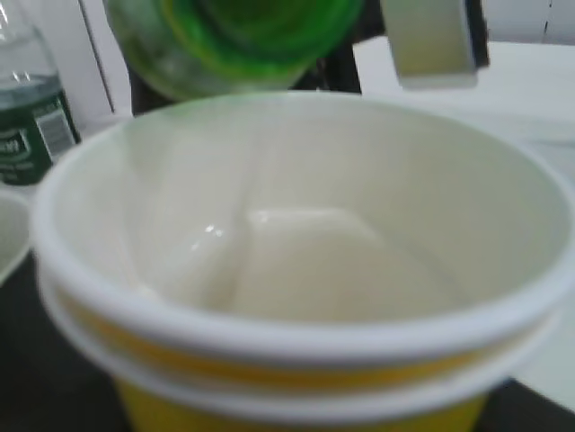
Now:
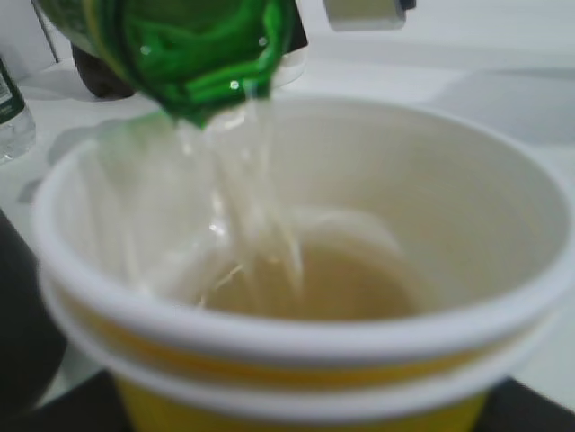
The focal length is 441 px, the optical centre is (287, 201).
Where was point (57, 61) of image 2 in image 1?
[113, 112]
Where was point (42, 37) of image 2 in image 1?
[102, 89]
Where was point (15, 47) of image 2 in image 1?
[77, 97]
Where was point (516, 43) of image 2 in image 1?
[559, 114]
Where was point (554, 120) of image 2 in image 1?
out of view
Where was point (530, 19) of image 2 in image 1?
[572, 90]
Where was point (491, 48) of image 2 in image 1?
[534, 118]
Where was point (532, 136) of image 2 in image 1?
out of view
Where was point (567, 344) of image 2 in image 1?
out of view
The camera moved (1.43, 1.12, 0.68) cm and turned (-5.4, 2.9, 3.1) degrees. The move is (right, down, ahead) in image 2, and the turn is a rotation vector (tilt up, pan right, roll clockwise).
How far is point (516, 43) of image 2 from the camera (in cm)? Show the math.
Same point in image 1: (559, 114)
Lens distortion: small
Corrected for the turn = (559, 114) rotated by (5.4, -2.9, -3.1) degrees = (529, 59)
Shift in y = 59 - 43 = 16 px
Pixels from centre = 59 - 201 = -142 px
Depth = (focal length · move down - pixels from centre · move ahead) / shift = (441 · 1.12 - (-142) · 0.68) / 16 = (493.92 - (-96.56)) / 16 = 590.48 / 16 = 36.9 cm
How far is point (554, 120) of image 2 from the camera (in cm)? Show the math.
Same point in image 1: out of view, so can't triangulate
Depth ≈ 27.2 cm
